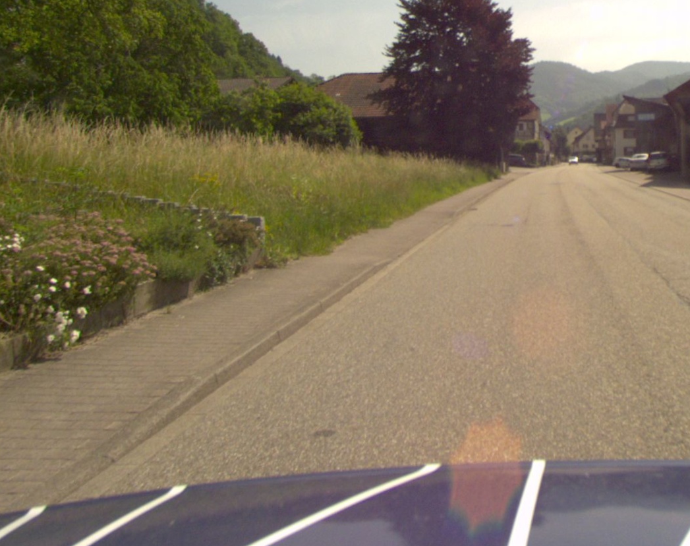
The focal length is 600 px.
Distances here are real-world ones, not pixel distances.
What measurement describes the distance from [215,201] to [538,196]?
14.1 metres

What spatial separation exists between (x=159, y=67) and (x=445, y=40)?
16.1 metres

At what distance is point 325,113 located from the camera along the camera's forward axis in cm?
4064

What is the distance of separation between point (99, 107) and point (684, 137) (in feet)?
102

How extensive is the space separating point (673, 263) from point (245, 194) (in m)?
7.39

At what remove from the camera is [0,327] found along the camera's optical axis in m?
5.43

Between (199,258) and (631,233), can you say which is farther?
(631,233)

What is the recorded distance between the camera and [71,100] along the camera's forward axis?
2190 centimetres

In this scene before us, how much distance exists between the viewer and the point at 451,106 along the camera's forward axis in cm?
3509

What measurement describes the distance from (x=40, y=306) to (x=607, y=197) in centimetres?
1869

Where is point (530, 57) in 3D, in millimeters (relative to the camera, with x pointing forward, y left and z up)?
(35532, -11464, 13488)

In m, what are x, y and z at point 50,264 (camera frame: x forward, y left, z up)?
(6.23, 2.34, 0.15)

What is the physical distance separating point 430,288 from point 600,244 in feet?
13.2

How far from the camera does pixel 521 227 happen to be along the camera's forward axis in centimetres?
1319

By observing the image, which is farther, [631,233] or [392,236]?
[392,236]

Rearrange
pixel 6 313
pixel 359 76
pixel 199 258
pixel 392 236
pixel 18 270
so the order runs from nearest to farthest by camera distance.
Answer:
pixel 6 313 → pixel 18 270 → pixel 199 258 → pixel 392 236 → pixel 359 76

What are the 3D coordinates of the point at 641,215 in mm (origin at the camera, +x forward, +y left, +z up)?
(14135, -7506, 1272)

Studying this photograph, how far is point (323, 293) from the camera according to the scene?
7.69 metres

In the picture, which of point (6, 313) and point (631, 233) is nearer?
point (6, 313)

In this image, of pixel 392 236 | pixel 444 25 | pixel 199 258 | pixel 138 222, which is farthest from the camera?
pixel 444 25

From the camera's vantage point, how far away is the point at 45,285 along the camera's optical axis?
5.69m

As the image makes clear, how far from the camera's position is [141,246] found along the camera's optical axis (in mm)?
7240

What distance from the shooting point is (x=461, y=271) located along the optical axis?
8.81m
